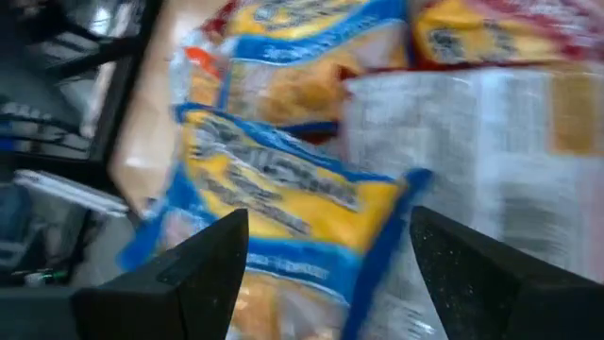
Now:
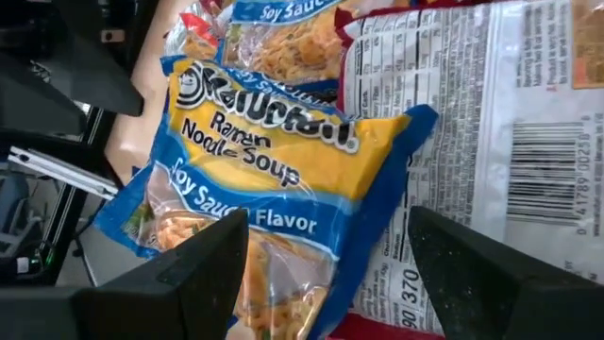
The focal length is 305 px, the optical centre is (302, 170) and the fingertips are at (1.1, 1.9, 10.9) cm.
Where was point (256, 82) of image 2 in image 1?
[266, 136]
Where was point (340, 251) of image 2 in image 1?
[350, 297]
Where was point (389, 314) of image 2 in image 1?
out of view
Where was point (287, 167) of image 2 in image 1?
[298, 219]
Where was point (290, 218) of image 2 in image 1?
[302, 265]
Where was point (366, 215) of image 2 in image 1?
[374, 263]
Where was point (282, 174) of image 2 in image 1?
[293, 225]
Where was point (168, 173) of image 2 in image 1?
[188, 218]
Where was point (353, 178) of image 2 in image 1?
[358, 232]
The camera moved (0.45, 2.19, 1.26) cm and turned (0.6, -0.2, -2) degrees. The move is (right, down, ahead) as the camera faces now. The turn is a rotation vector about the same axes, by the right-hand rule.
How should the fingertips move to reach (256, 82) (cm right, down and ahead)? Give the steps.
In image 1: (266, 136)
Lens distortion: small
Corrected for the turn = (266, 136) rotated by (-0.6, 0.2, 2) degrees = (268, 138)
Disparity in y = 138 - 82 = 56 px
Pixels from centre = 138 - 170 = -32 px
Depth = (focal length * move down - pixels from centre * move ahead) / disparity = (305 * 2.19 - (-32) * 1.26) / 56 = (667.95 - (-40.32)) / 56 = 708.27 / 56 = 12.6 cm
Right of the camera = (x - centre x) * depth / focal length = (256 - 302) * 12.6 / 305 = -1.9 cm
Down from the camera = (y - centre y) * depth / focal length = (82 - 170) * 12.6 / 305 = -3.6 cm
Offset = (right, down, depth) - fingertips = (-1.9, -3.6, 12.6) - (1.1, 1.9, 10.9) = (-3.0, -5.5, 1.7) cm
Between the fingers? no
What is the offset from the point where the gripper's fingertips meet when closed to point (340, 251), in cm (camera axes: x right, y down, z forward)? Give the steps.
In image 1: (350, 297)
Lens distortion: small
Corrected for the turn = (350, 297) rotated by (-0.6, 0.2, 2) degrees = (347, 302)
Disparity in y = 302 - 251 = 51 px
Pixels from centre = 302 - 170 = 132 px
Depth = (focal length * move down - pixels from centre * move ahead) / disparity = (305 * 2.19 - 132 * 1.26) / 51 = (667.95 - 166.32) / 51 = 501.63 / 51 = 9.8 cm
Right of the camera = (x - centre x) * depth / focal length = (340 - 302) * 9.8 / 305 = 1.2 cm
Down from the camera = (y - centre y) * depth / focal length = (251 - 170) * 9.8 / 305 = 2.6 cm
Offset = (right, down, depth) - fingertips = (1.2, 2.6, 9.8) - (1.1, 1.9, 10.9) = (0.1, 0.7, -1.1) cm
Between the fingers? yes
